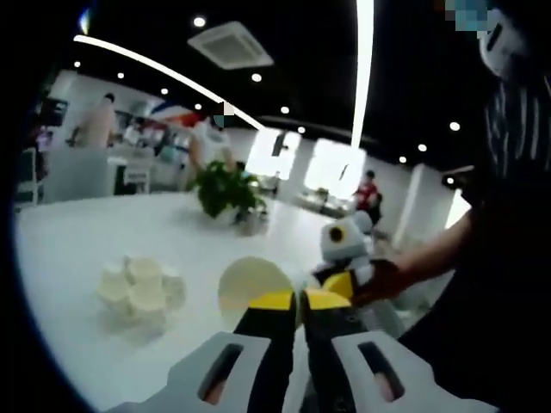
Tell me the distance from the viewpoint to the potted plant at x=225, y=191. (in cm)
74.8 centimetres

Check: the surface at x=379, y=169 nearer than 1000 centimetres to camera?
Yes

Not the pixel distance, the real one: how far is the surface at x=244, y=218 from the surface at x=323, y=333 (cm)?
85.5 centimetres

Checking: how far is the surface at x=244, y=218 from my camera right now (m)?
0.878 metres

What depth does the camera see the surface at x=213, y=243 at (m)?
0.668 metres

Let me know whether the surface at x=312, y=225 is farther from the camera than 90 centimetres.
Yes

